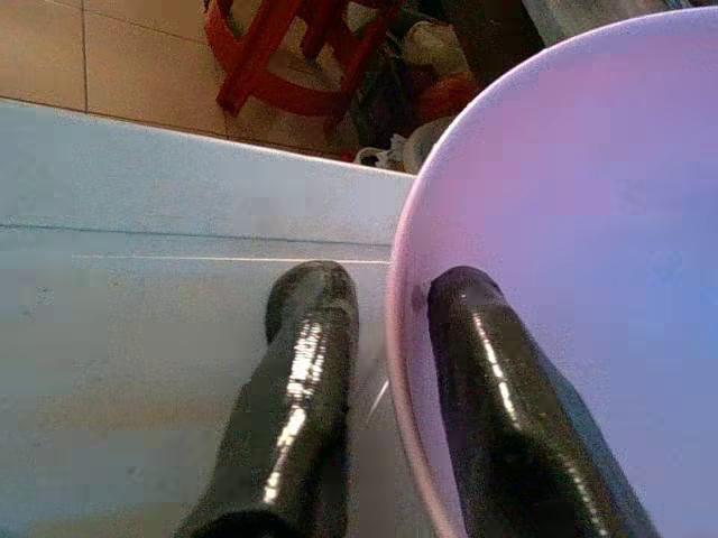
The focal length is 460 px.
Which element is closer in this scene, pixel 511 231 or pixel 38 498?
pixel 38 498

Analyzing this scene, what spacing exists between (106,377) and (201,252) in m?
0.032

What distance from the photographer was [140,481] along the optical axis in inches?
3.12

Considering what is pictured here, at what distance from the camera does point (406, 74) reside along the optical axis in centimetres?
108.4

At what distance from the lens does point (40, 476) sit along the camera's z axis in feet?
0.240

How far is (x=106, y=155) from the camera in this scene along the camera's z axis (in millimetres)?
97

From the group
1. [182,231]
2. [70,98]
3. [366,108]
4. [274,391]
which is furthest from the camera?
[366,108]

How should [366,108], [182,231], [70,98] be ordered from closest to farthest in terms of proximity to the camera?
[182,231], [70,98], [366,108]

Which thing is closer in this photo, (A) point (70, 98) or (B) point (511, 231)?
(B) point (511, 231)

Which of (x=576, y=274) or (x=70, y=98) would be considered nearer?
(x=576, y=274)

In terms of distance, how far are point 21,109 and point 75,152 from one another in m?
0.012

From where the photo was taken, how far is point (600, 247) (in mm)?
127

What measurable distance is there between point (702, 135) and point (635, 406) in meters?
0.076

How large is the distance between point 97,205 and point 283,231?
0.041m

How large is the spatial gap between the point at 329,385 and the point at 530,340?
0.104ft

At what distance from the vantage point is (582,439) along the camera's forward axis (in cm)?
5.8

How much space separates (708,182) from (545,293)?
5.7 cm

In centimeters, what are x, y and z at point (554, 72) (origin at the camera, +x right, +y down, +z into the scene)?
(4.8, -4.6, 11.0)

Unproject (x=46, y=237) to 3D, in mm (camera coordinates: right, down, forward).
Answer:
(-60, -5, 88)

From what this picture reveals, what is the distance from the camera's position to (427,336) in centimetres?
10.5

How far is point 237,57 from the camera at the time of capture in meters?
0.904

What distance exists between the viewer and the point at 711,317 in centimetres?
12.4

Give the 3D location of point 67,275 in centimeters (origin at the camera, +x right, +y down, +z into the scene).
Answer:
(-5.6, 0.2, 8.7)
